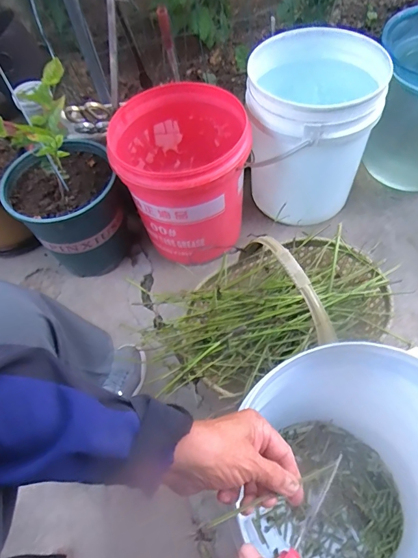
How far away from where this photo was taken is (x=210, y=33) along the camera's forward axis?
129.3 cm

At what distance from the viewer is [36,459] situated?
12.89 inches

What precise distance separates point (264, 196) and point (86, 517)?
32.24 inches

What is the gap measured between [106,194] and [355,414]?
0.649 m

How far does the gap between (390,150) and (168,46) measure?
61.9 centimetres

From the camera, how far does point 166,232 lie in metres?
0.936

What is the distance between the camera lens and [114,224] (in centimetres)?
93.4

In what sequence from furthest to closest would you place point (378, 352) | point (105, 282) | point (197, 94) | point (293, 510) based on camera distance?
1. point (105, 282)
2. point (197, 94)
3. point (293, 510)
4. point (378, 352)

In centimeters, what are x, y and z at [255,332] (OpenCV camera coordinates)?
(8.3, 9.6, 71.1)

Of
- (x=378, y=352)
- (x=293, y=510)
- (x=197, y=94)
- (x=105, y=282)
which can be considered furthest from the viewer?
(x=105, y=282)

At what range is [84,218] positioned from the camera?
840 millimetres

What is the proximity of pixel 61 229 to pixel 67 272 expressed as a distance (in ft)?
0.768

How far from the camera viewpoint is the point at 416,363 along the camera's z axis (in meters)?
0.485

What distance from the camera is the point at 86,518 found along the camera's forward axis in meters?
0.750

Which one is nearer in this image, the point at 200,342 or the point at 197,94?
the point at 200,342

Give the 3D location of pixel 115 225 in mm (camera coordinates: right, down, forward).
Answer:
(-224, -128, 937)

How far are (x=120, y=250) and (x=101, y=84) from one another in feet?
1.960

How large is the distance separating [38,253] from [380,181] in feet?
3.224

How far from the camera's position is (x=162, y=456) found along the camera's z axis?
0.326m

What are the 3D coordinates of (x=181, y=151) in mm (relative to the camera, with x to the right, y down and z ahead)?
(-147, -673, 2065)

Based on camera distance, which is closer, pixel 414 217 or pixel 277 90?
pixel 277 90

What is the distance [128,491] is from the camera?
0.770 metres

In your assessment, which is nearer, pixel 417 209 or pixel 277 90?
pixel 277 90
